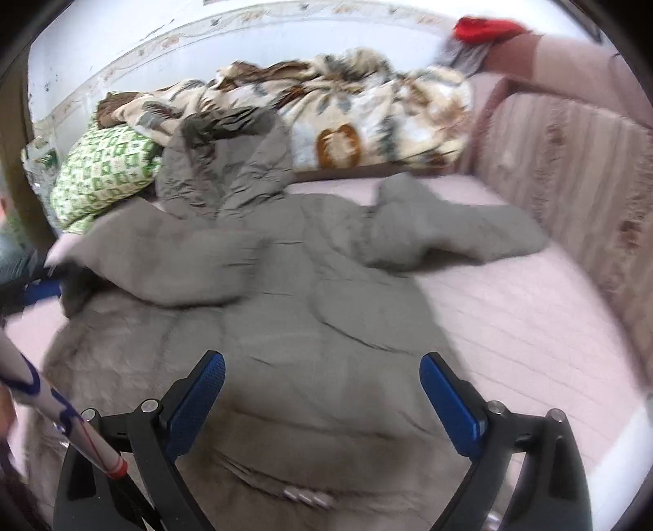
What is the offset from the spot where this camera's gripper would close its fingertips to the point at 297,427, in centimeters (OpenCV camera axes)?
(-1.8, 6.4, 2.3)

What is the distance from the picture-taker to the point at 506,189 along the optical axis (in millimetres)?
479

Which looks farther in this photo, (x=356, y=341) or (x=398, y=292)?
(x=398, y=292)

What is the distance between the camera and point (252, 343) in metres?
0.211

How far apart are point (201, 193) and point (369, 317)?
0.387 m

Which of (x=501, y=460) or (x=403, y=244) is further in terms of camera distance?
(x=403, y=244)

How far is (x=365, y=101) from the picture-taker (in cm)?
48.6

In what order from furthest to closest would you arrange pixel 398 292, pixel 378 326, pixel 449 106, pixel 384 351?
pixel 449 106, pixel 398 292, pixel 378 326, pixel 384 351

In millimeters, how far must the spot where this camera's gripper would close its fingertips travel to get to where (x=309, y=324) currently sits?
98

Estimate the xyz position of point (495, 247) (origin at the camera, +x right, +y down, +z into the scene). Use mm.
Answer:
(258, -52, 309)

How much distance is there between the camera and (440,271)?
0.314 m

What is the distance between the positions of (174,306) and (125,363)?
0.094m

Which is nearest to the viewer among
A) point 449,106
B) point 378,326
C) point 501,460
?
point 501,460

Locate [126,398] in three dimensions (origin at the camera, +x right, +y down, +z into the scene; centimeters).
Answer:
(-18.4, 10.8, 16.2)

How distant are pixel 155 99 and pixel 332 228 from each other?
0.615 m

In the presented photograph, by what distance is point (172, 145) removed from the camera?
36.9 cm

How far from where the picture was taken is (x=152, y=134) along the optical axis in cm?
42.2

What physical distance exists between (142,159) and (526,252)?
0.804 meters

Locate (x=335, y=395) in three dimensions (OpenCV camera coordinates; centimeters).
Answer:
(0.9, 8.2, 16.9)

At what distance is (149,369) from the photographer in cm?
18.9

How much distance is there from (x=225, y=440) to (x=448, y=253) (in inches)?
14.05

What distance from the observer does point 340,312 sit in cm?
23.4

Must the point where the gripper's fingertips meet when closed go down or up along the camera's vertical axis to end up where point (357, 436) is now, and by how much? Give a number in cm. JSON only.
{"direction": "down", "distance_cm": 6.6}

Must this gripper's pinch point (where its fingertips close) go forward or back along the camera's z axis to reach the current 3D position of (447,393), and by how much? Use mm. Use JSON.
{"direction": "back", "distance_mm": 49}

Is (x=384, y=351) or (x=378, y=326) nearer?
(x=384, y=351)

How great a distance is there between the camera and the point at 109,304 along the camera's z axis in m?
0.255

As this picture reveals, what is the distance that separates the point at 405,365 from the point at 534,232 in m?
0.390
